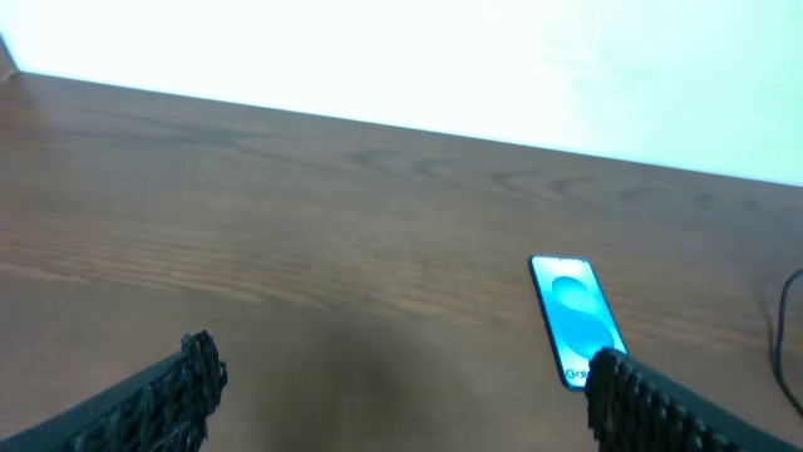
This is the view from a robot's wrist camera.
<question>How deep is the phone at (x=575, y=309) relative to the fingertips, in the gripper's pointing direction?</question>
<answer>0.271 metres</answer>
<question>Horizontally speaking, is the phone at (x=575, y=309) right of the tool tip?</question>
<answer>yes</answer>
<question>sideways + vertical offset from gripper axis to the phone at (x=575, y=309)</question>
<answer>0.178 metres right / 0.192 metres down</answer>
